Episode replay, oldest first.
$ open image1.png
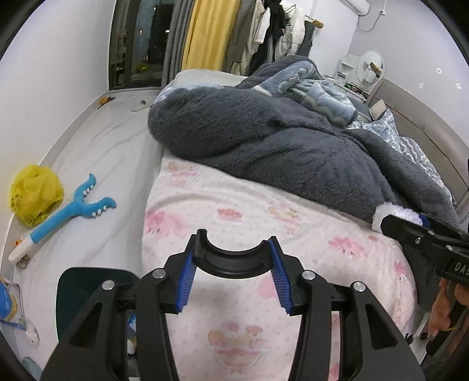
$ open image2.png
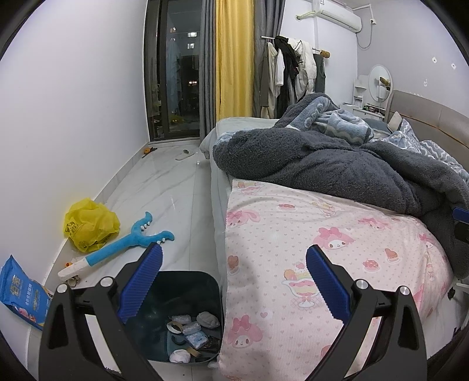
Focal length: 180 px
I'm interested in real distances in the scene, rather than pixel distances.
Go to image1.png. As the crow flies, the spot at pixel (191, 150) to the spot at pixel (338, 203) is 0.25 m.
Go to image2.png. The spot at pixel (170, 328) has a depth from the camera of 0.45 m.
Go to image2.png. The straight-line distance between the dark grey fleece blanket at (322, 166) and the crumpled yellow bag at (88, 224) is 1.01 m.
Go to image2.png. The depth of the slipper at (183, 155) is 1.84 m.
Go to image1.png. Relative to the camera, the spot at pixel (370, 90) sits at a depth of 1.46 m.
